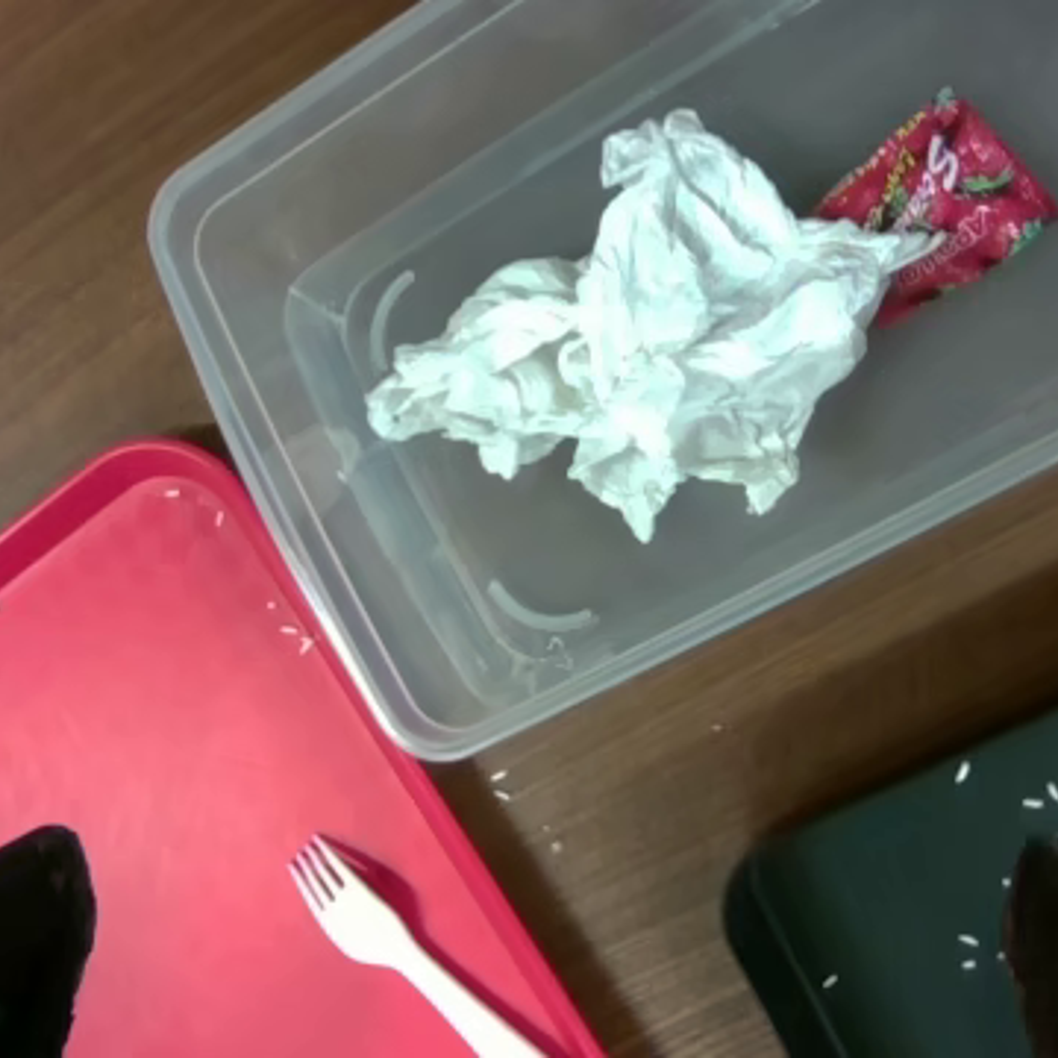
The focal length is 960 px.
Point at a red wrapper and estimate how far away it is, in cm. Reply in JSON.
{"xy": [944, 180], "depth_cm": 30.6}
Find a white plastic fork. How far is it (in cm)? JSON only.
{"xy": [357, 915], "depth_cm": 35.5}
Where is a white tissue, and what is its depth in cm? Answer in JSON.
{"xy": [662, 348], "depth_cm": 30.4}
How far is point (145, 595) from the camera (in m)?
0.380
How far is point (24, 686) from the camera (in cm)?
39.0
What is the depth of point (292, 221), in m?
0.316
